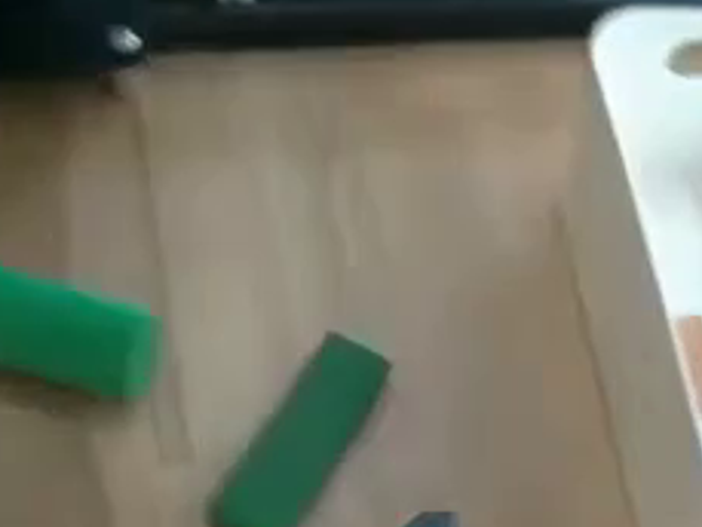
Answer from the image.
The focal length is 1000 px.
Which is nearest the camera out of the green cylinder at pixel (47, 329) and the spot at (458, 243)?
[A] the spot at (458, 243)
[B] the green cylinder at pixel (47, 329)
B

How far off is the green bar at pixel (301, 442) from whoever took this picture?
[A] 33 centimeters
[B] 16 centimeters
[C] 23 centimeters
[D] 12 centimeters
A

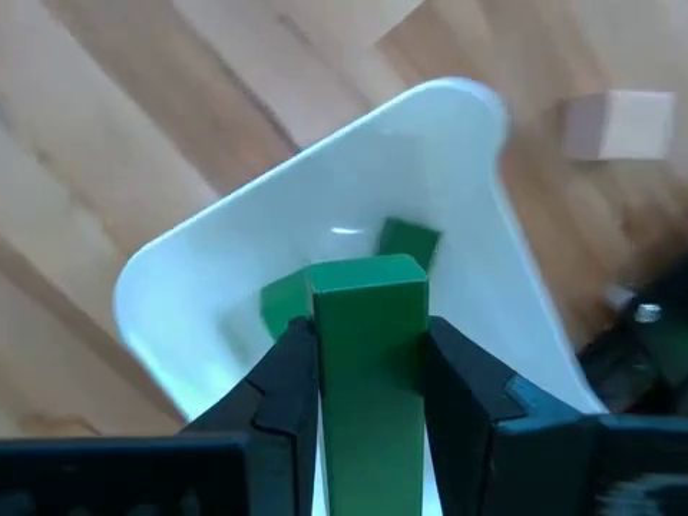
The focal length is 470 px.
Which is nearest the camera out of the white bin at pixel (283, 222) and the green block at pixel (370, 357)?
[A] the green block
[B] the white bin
A

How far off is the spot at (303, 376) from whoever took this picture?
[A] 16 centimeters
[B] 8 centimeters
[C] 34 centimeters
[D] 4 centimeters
B

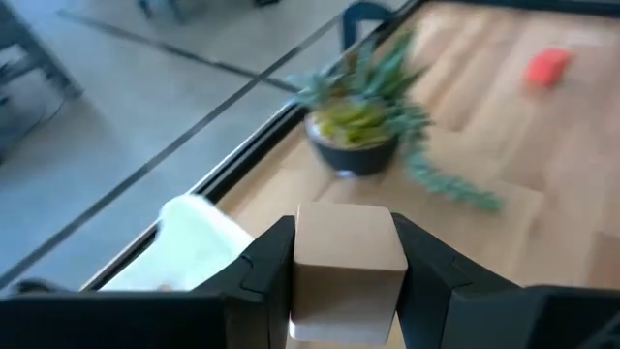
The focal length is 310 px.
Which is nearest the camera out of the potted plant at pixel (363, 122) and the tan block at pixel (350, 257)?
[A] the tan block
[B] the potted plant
A

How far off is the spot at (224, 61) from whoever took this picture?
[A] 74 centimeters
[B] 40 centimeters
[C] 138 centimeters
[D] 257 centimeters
D

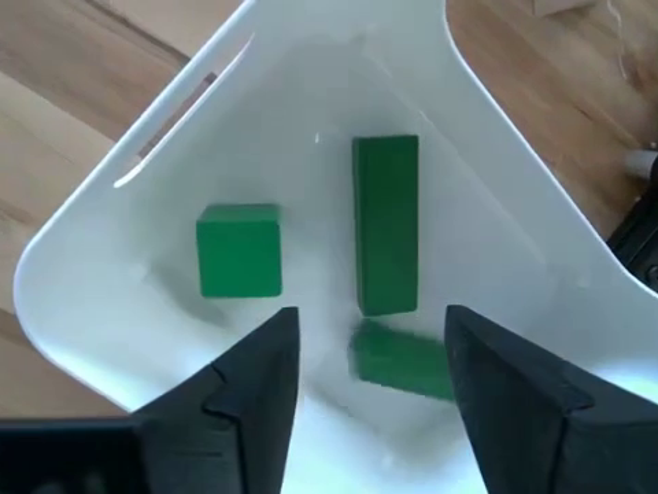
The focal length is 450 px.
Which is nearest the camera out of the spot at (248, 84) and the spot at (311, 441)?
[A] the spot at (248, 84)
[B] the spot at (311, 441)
A

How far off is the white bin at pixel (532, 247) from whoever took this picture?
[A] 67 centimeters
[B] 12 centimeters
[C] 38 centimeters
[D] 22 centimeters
D

